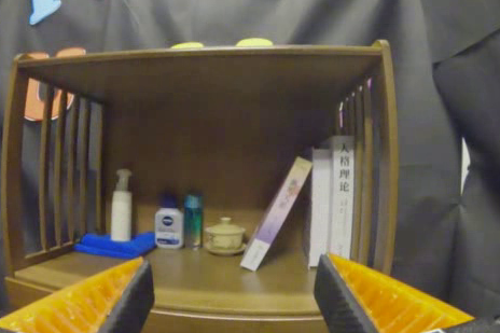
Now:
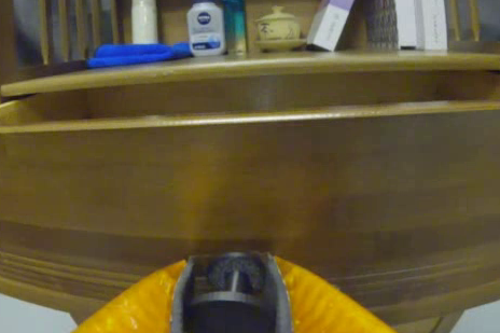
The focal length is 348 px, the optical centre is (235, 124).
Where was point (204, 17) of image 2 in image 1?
[167, 220]
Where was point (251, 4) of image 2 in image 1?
[208, 209]
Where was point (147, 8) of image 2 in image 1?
[124, 204]
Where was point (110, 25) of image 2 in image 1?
[95, 208]
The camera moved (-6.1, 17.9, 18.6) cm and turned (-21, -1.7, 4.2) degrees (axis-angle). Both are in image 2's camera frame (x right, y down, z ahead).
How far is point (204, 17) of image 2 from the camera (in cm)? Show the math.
In image 1: (167, 220)
Lens distortion: too large to triangulate
Depth by eye: about 55.6 cm
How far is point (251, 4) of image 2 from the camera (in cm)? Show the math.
In image 1: (208, 209)
Lens distortion: too large to triangulate
Depth by eye: about 58.2 cm
